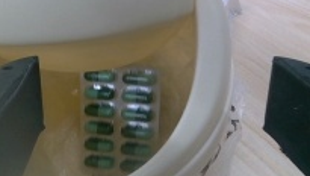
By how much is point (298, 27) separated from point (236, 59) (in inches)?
2.87

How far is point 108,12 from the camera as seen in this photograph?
0.110 m

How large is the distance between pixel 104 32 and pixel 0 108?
0.052 m

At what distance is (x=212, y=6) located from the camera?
11.7 cm

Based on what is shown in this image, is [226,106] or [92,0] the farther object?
[226,106]

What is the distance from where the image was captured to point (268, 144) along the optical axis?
263 mm

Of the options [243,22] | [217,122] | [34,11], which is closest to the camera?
[34,11]

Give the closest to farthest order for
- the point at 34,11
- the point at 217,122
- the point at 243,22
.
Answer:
the point at 34,11 → the point at 217,122 → the point at 243,22

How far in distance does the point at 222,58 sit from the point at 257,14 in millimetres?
243

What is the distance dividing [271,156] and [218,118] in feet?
0.498

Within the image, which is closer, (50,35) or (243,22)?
(50,35)

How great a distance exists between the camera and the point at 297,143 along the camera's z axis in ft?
0.312

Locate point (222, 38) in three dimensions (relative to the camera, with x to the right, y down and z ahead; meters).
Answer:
(0.024, -0.018, 0.118)

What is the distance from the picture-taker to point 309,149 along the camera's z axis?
90mm

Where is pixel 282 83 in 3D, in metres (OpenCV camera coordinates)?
(0.036, -0.001, 0.098)

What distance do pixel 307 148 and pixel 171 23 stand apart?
0.059m

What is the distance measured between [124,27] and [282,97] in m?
0.055

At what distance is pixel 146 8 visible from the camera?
0.367 ft

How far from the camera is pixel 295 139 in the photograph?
9.5cm

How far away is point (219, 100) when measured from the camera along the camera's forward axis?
0.398 feet

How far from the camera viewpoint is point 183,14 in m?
0.118

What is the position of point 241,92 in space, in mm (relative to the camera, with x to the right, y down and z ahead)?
(73, 3, 290)
